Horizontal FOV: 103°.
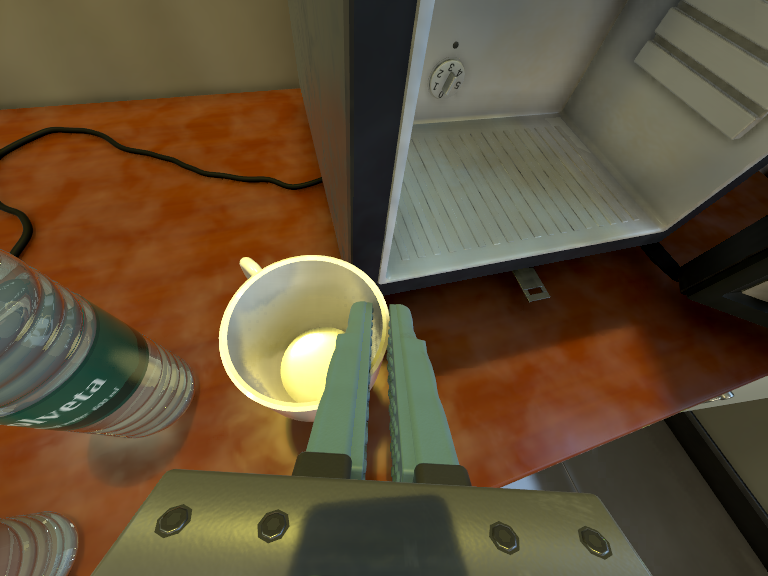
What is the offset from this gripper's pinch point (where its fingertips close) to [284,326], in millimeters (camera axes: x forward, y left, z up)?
(40, 65, -10)

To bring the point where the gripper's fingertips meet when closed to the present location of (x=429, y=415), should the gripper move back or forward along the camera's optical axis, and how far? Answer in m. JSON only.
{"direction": "back", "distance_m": 0.080}

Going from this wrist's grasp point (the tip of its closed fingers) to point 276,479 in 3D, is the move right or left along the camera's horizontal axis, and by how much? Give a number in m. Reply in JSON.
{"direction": "left", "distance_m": 0.017}

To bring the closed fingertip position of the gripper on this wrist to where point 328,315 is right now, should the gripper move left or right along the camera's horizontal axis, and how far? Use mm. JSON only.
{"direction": "left", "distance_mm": 38}

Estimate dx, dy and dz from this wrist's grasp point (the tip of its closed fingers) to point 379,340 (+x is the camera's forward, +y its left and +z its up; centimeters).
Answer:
(-0.1, 0.0, -1.3)

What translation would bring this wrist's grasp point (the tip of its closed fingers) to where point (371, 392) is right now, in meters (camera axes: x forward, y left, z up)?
(0.111, 0.009, -0.079)

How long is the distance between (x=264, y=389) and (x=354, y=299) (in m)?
0.073

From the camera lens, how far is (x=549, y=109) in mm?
429

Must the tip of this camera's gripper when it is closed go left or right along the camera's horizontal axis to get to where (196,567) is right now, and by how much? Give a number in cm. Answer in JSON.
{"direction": "left", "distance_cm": 2.3}

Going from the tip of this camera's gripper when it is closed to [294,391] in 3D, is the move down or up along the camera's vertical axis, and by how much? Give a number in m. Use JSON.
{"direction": "down", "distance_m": 0.053}

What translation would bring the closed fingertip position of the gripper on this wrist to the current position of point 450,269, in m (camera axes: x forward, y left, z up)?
(0.121, -0.065, 0.033)

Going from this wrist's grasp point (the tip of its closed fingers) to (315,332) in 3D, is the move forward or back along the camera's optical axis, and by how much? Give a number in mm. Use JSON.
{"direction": "forward", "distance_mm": 57}

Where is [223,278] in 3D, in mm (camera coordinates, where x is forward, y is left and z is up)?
(323, 169, 10)

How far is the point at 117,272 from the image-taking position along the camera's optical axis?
0.315 m

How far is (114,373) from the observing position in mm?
171

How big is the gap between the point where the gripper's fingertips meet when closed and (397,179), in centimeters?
7.9

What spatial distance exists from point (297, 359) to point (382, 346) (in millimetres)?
95

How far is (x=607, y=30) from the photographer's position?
0.353 meters

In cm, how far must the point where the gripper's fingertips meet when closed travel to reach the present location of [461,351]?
16.7

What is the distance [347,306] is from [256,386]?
7.4cm
